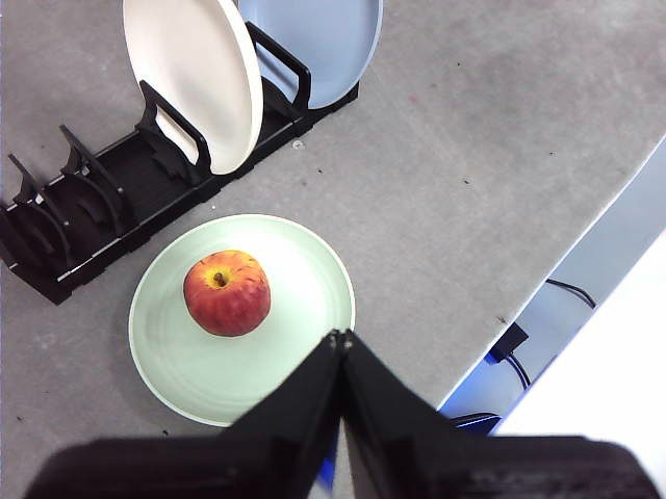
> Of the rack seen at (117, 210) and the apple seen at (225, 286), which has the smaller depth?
The apple.
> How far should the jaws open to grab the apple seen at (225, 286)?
About 2.7 in.
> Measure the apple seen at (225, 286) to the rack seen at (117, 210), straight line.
About 6.3 in.
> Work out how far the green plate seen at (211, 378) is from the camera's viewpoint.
About 16.4 in.
